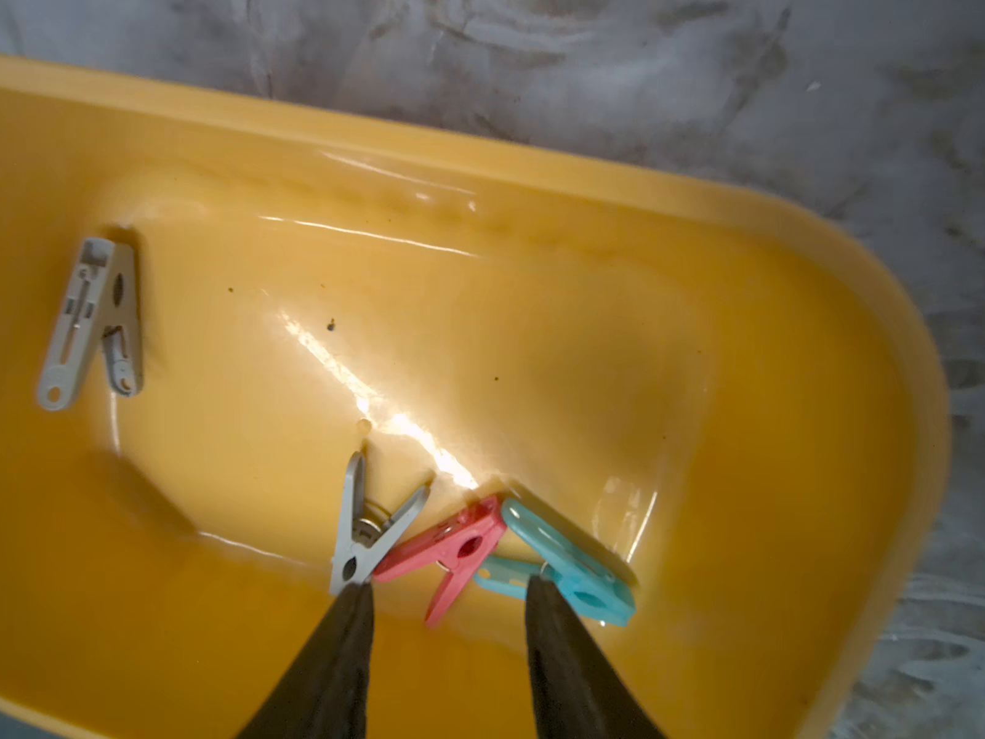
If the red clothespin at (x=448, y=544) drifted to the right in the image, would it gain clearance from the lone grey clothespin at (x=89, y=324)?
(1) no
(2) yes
2
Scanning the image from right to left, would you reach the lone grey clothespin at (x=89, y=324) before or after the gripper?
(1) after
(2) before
1
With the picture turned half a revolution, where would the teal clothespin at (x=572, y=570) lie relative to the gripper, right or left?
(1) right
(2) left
2
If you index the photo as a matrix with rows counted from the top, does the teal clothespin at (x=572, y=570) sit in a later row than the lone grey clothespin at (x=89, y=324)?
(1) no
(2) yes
2
